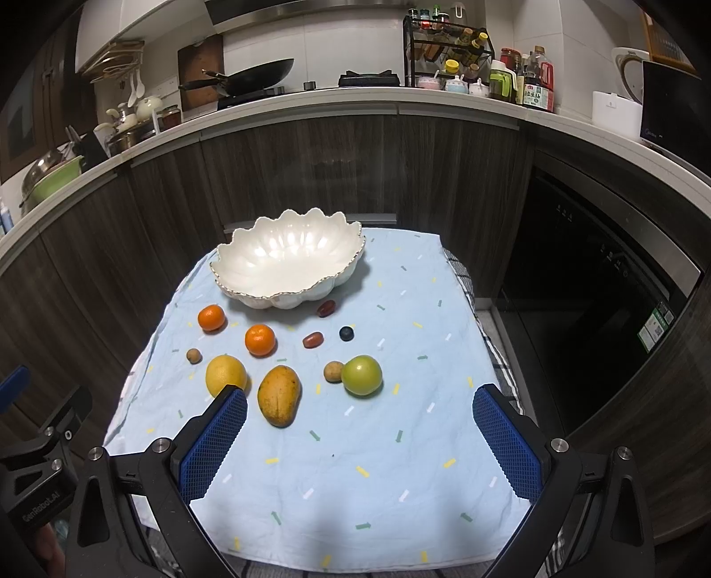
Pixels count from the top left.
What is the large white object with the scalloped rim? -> It is a decorative bowl.
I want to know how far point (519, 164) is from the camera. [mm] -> 631 mm
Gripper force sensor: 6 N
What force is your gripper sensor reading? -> 6 N
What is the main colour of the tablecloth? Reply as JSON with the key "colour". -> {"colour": "light blue"}
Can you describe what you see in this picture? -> A kitchen with dark wood-look cabinets surrounds a cloth-covered table holding several pieces of fruit and a bowl, with two gripper fingers in the foreground.
